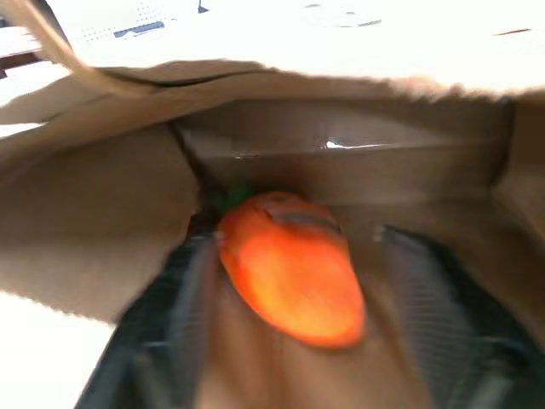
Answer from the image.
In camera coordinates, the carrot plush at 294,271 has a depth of 5.0 in.
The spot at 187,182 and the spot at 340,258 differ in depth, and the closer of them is the spot at 340,258.
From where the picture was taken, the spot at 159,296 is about 2.8 in away.
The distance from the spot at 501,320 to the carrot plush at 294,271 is 2.9 in.
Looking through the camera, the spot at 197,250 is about 3.3 in away.
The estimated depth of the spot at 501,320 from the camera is 2.5 in.
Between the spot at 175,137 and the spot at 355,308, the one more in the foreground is the spot at 355,308.
